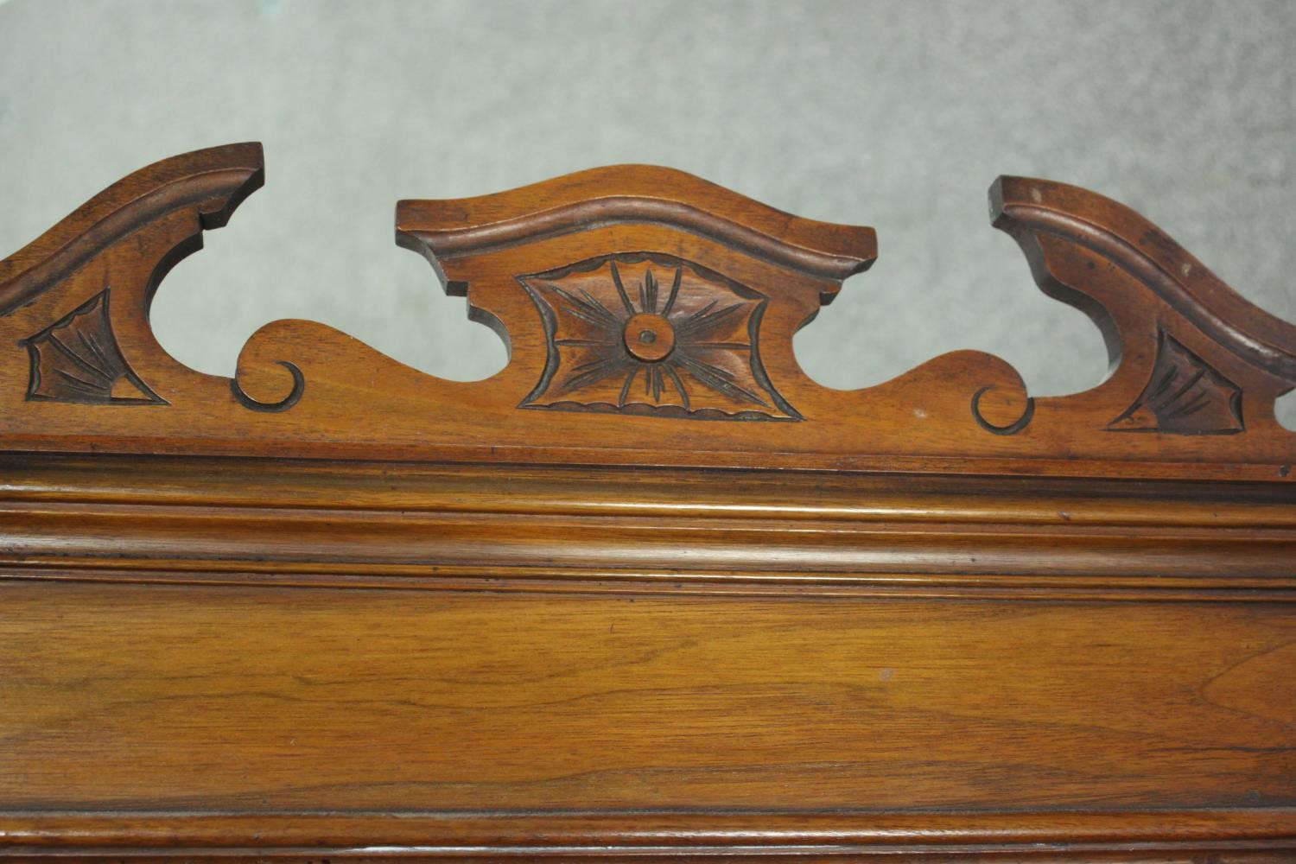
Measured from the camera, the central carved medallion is 106.5 cm away.
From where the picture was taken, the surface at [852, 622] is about 107.9 cm away.
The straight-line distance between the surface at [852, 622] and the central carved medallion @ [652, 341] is 17.7 cm.
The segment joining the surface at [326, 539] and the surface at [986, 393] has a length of 34.4 cm.
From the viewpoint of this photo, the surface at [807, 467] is 106.0 cm away.
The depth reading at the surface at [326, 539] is 105.3 cm.
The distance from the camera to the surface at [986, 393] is 107.7 cm.
